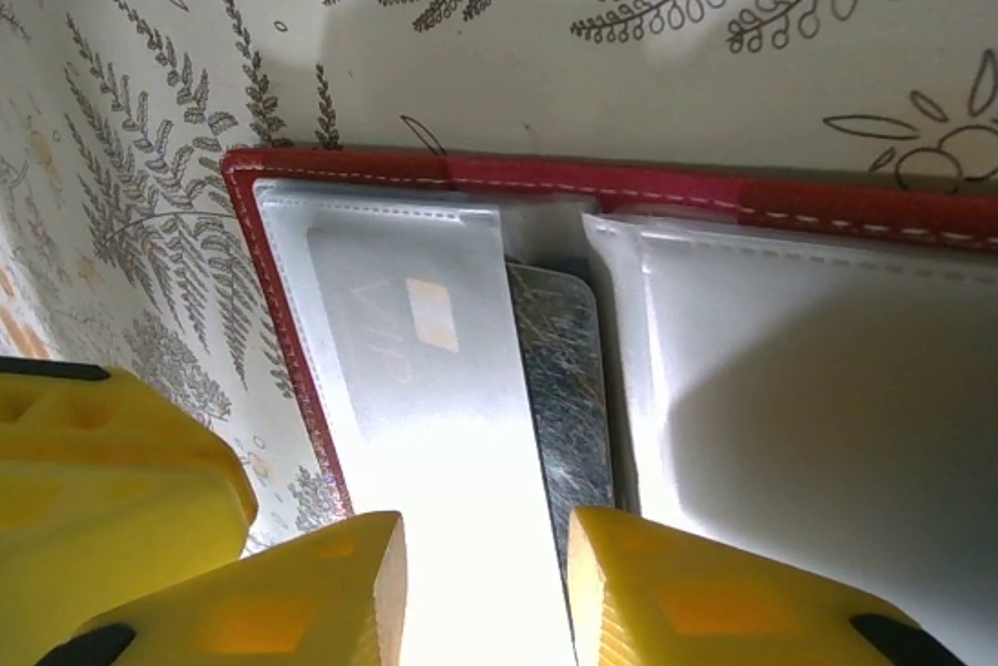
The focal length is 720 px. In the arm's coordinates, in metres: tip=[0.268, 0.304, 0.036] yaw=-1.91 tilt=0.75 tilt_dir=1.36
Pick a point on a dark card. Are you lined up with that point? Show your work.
Dark card: at (559, 382)
Where the gripper would land if it went straight down: (554, 481)
Error right in the picture ≈ 0.000 m
Error up in the picture ≈ 0.018 m
Picture right, in the arm's axes = (cos(yaw), sin(yaw)) = (cos(-1.91), sin(-1.91)) = (-0.333, -0.943)
Picture up, in the arm's axes = (-sin(yaw), cos(yaw)) = (0.943, -0.333)
Move = error right × picture right + error up × picture up = 0.000 × (-0.333, -0.943) + 0.018 × (0.943, -0.333) = (0.017, -0.006) m
New position = tip + move = (0.268, 0.304) + (0.017, -0.006) = (0.285, 0.298) m
Length of the move = √(0.017² + (-0.006)²) = 0.018 m
Lined up (within 0.02 m)? 0.018 < 0.02, so yes
